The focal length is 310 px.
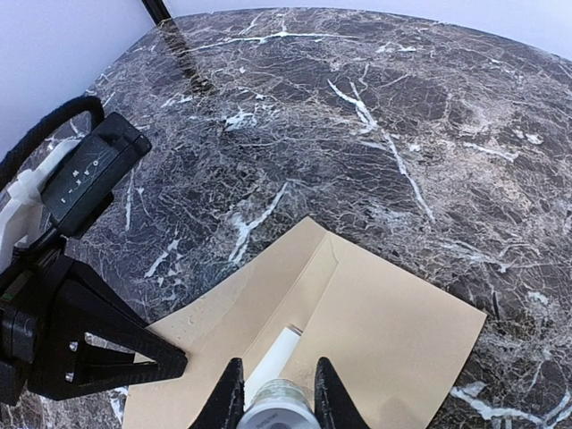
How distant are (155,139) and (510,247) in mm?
326

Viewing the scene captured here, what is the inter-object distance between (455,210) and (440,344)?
0.087m

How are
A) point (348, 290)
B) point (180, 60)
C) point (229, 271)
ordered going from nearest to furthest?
point (348, 290)
point (229, 271)
point (180, 60)

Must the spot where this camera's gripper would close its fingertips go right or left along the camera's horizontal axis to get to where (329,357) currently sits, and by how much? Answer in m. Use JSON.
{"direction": "right", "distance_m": 0.028}

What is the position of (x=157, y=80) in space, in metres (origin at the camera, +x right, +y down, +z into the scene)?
(-0.164, -0.184, 0.371)

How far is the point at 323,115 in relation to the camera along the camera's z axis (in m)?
0.248

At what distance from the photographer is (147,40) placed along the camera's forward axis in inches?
19.08

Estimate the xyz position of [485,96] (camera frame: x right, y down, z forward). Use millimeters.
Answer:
(184, -105, 214)

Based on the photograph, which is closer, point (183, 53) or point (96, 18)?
point (183, 53)

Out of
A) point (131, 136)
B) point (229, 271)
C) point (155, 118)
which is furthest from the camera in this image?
point (155, 118)

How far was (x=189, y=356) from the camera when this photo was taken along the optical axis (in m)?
0.165

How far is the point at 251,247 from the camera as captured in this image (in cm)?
20.5

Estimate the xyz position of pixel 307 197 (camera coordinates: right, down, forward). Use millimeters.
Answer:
(21, -13, 213)

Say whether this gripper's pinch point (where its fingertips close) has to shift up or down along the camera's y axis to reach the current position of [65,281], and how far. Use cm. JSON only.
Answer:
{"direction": "up", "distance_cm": 2.1}

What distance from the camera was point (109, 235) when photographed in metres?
0.250

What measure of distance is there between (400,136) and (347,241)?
0.097m

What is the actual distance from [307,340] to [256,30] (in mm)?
386

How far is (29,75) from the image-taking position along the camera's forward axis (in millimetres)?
388

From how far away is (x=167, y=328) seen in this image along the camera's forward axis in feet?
0.552

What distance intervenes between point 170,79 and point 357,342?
373 mm

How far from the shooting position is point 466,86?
225mm

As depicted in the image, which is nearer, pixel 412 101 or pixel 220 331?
pixel 220 331

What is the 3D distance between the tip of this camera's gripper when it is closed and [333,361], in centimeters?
7.0

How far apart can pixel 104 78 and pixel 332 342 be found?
1.831ft

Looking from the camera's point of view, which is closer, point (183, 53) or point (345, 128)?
point (345, 128)

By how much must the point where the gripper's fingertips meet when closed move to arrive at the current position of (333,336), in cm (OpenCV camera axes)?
(3.1, 1.5, 6.5)

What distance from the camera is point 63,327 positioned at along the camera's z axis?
0.343ft
